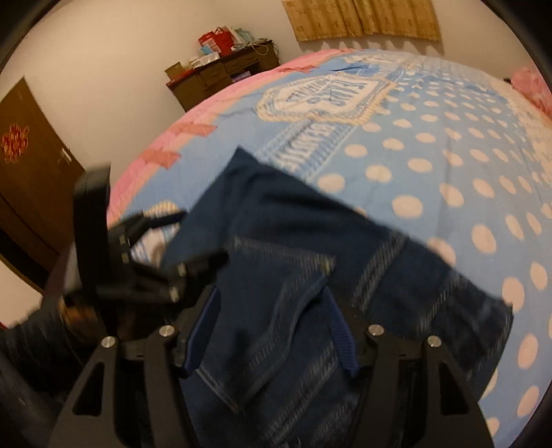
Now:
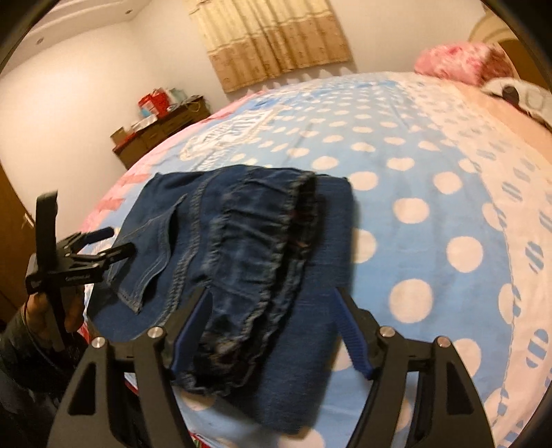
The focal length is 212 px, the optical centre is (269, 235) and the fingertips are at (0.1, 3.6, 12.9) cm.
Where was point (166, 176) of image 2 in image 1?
[262, 174]
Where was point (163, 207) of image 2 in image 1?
[263, 233]
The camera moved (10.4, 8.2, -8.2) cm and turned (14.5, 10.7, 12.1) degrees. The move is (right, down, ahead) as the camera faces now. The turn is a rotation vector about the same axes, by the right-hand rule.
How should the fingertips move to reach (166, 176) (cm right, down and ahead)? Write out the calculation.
Match in image 1: (262, 174)
Lens distortion: too large to triangulate
Depth ≈ 27.2 cm
Right of the camera ≈ -15.0 cm
Down from the camera ≈ -8.6 cm
From the fingertips = (right, down, depth) - fingertips = (-15.0, -8.6, 27.2) - (0.1, 3.6, 12.9) = (-15.1, -12.2, 14.3) cm
Would the fingertips close on that exact spot? no
